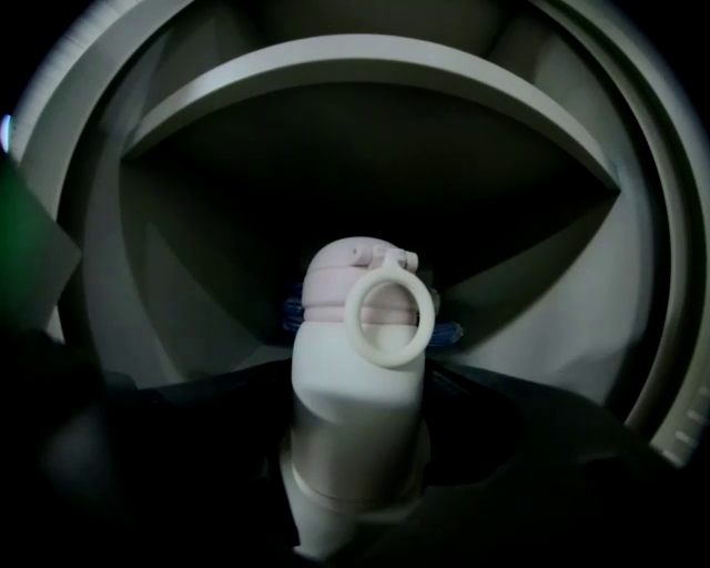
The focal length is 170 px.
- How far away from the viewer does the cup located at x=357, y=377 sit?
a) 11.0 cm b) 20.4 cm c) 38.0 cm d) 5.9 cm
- d) 5.9 cm
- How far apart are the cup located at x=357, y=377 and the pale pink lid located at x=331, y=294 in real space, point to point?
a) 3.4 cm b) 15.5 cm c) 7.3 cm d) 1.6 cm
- a) 3.4 cm
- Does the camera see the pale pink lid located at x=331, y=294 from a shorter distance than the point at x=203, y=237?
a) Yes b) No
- a) Yes
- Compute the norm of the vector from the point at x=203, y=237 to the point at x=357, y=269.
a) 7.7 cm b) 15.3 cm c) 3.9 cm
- b) 15.3 cm
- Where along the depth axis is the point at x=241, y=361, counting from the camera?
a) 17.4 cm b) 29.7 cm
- a) 17.4 cm
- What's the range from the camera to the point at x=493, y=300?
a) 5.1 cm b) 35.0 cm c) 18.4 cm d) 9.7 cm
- c) 18.4 cm
